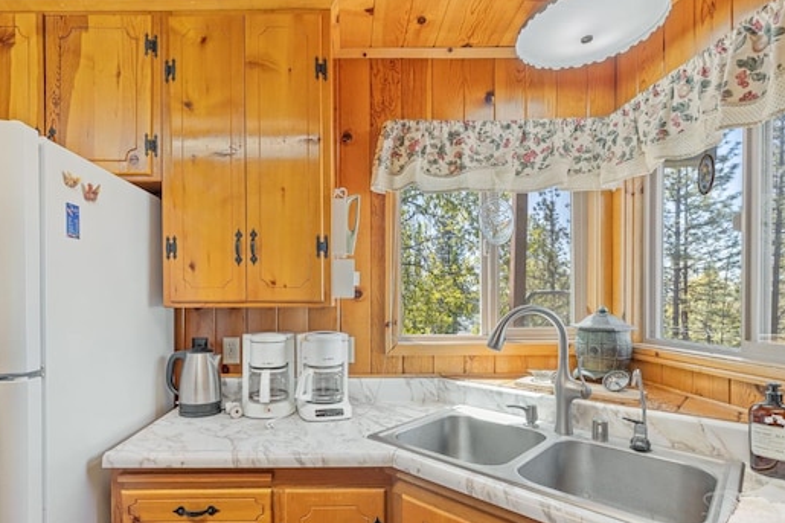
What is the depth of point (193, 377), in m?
1.570
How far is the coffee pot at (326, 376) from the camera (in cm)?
154.4
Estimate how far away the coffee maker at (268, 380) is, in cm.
154.9
